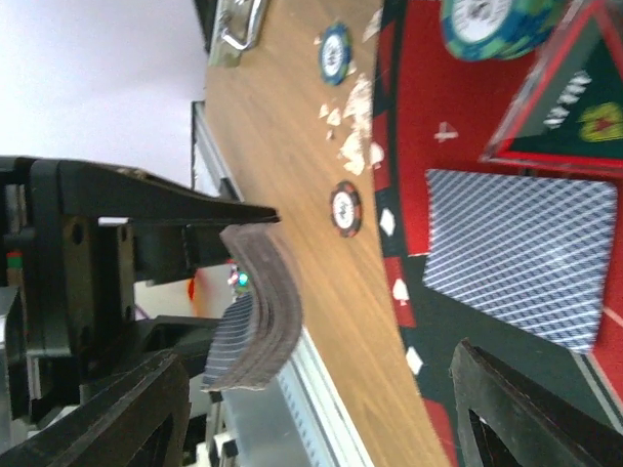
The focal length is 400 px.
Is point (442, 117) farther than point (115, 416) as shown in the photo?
Yes

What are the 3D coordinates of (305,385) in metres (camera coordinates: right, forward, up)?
(-0.006, 0.411, -0.156)

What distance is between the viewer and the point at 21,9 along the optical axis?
1.705ft

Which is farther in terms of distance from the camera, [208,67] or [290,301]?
[208,67]

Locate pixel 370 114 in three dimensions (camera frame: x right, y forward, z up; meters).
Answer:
(0.036, 0.242, 0.073)

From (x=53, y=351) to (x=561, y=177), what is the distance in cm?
19.2

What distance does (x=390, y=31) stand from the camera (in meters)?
0.216

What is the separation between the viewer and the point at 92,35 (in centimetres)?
56.9

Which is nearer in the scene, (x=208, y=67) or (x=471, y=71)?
(x=471, y=71)

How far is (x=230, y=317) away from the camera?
0.537 ft

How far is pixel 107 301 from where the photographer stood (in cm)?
18.6

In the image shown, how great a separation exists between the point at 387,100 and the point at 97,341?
18.9 centimetres

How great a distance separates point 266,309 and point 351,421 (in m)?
0.244

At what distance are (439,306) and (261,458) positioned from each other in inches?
20.46

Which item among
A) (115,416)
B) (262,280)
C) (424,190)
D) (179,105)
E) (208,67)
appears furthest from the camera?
(179,105)

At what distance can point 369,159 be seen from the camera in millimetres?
256

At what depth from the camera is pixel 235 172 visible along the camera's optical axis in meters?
0.543

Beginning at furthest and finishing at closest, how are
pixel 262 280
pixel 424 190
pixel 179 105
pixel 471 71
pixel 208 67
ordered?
pixel 179 105 → pixel 208 67 → pixel 424 190 → pixel 471 71 → pixel 262 280

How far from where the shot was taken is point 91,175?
140 mm

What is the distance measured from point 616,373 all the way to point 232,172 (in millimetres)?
493

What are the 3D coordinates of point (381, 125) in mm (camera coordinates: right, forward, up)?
(41, 234, 63)

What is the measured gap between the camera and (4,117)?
0.600 m

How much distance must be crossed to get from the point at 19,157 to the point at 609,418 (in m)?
0.228
